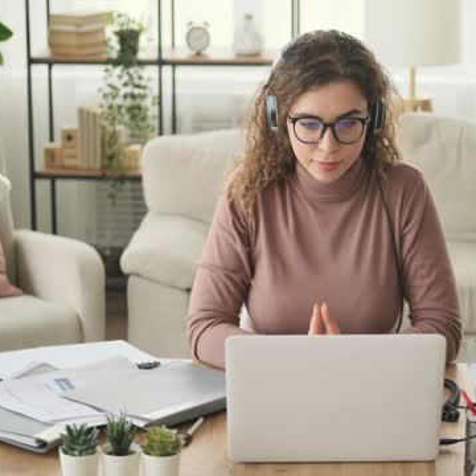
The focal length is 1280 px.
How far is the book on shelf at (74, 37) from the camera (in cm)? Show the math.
Endpoints: (47, 37), (106, 36)
True size ~ 21.5 cm
Apparent size = sqrt((106 - 47)**2 + (37 - 36)**2) = 59 px
Distance = focal length * true size / apparent size = 1280 * 21.5 / 59 = 466.4 cm
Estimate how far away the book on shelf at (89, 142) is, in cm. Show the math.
Endpoints: (91, 106), (91, 171)
True size ~ 23.8 cm
Apparent size = 171 - 106 = 65 px
Distance = focal length * true size / apparent size = 1280 * 23.8 / 65 = 468.7 cm
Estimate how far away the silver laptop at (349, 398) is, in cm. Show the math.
Endpoints: (225, 397), (443, 397)
True size ~ 28.6 cm
Apparent size = 443 - 225 = 218 px
Distance = focal length * true size / apparent size = 1280 * 28.6 / 218 = 167.9 cm
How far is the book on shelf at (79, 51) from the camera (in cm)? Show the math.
Endpoints: (50, 51), (108, 49)
True size ~ 21.4 cm
Apparent size = sqrt((108 - 50)**2 + (51 - 49)**2) = 58 px
Distance = focal length * true size / apparent size = 1280 * 21.4 / 58 = 472.3 cm
